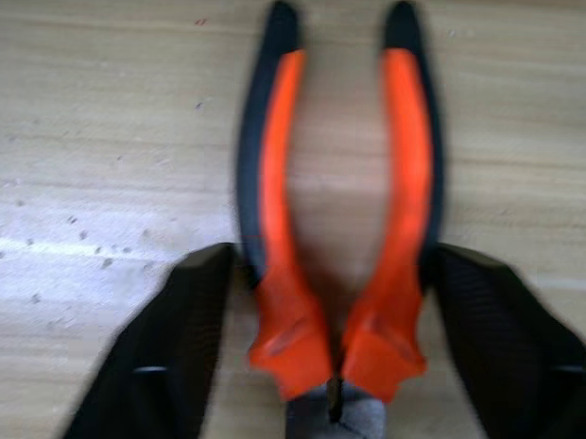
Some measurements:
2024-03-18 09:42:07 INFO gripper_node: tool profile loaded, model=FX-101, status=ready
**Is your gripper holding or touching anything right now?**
My fingers are on either side of the pliers, close to the handles, but I can't tell for sure whether they are touching them.

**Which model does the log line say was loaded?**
The model in the log line is FX-101.

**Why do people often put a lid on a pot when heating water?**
A lid keeps heat and steam in, so the water heats up faster.

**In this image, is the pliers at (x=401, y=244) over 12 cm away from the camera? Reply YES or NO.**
NO

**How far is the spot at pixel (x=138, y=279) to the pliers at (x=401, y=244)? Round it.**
7 cm

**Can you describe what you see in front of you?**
I see a pair of pliers with orange and black handles lying on a light wooden surface with some small dark specks on it. The handles are spread apart, and the metal head is partly cut off at the edge of the view. My two black gripper fingers are on either side of the tool, and the picture is a little blurry.

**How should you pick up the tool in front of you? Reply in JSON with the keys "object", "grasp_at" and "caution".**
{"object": "pliers", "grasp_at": "across both handles, near the pivot", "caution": "The handles may swing together when squeezed, so close slowly and check the grip before lifting."}

